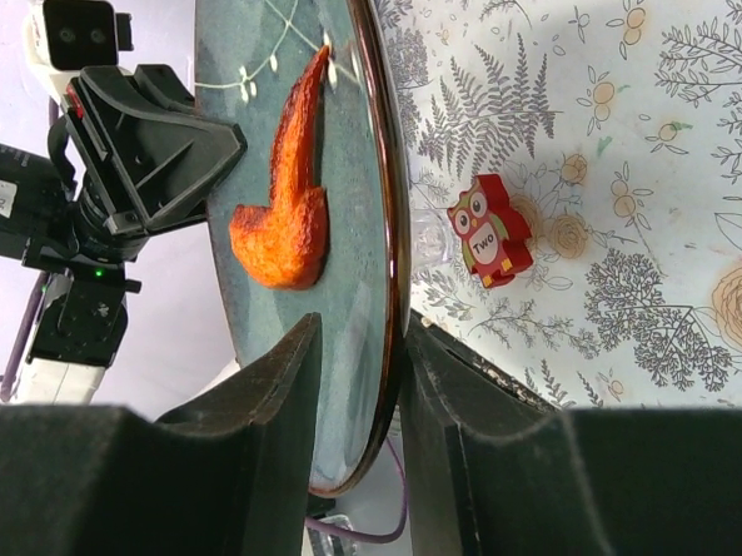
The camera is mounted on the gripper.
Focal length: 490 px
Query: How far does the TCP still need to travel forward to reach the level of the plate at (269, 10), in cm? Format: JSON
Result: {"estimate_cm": 10.3}
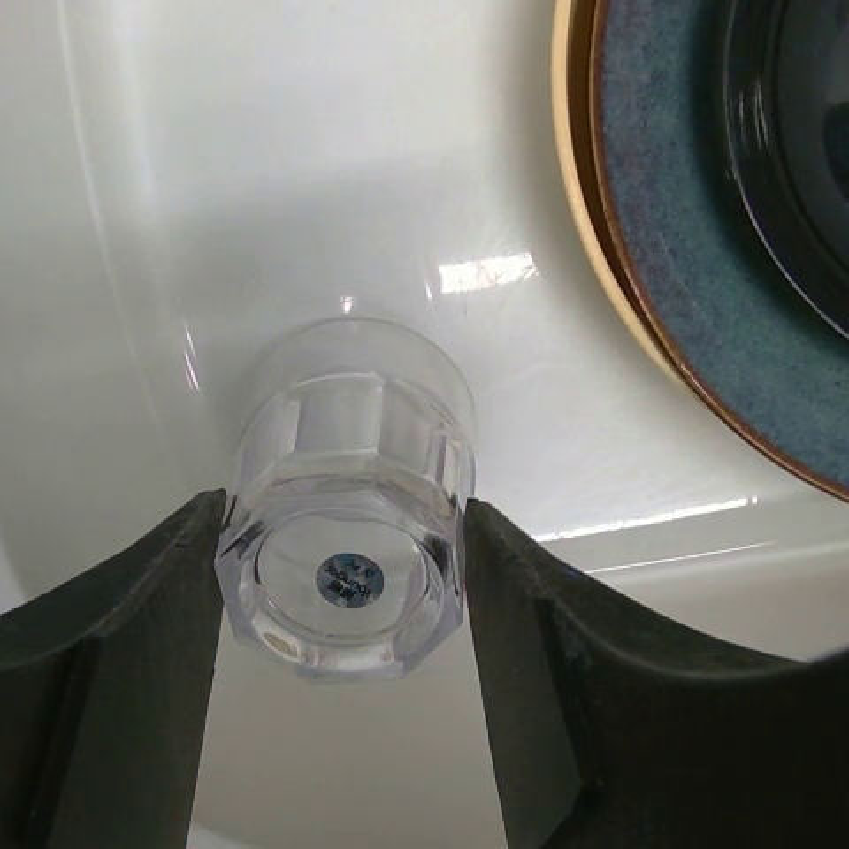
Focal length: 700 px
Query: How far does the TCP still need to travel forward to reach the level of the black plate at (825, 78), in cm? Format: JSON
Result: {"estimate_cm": 7.5}
